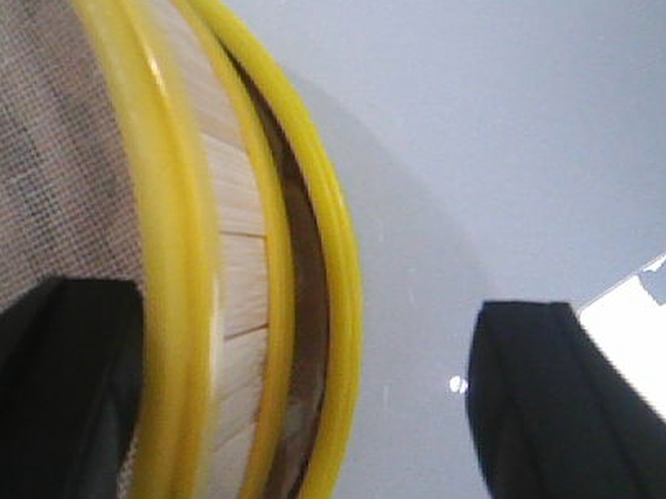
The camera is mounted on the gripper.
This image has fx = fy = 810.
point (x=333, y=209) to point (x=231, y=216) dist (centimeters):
6.6
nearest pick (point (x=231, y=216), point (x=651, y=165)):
point (x=231, y=216)
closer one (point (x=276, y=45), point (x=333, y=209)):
point (x=333, y=209)
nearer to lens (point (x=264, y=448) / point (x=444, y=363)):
point (x=264, y=448)
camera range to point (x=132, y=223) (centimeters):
15.6
